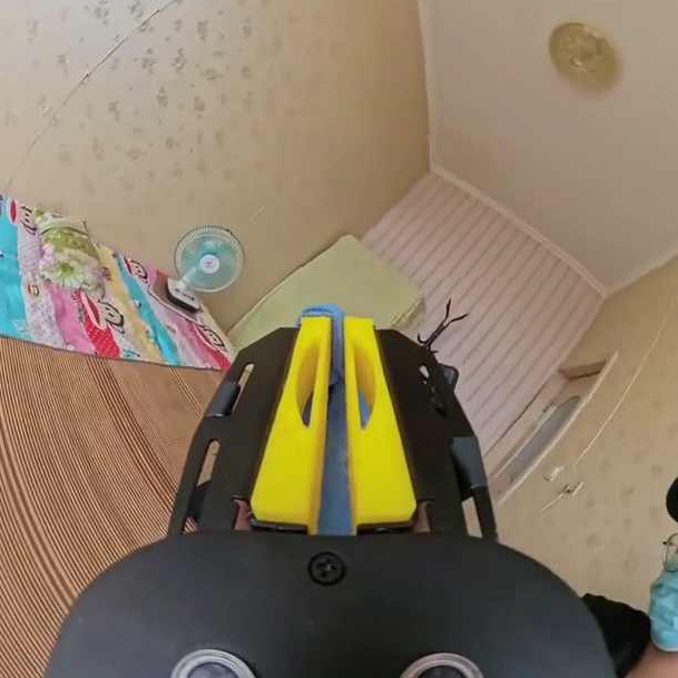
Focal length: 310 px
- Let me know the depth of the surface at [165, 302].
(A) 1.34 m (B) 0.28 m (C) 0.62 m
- (A) 1.34 m
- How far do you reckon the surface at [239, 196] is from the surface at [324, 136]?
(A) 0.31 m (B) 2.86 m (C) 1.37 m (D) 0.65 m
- (D) 0.65 m
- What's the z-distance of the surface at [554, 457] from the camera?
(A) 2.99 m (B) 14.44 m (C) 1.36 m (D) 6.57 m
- (C) 1.36 m
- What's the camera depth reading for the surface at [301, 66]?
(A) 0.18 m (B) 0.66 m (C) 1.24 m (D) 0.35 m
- (C) 1.24 m
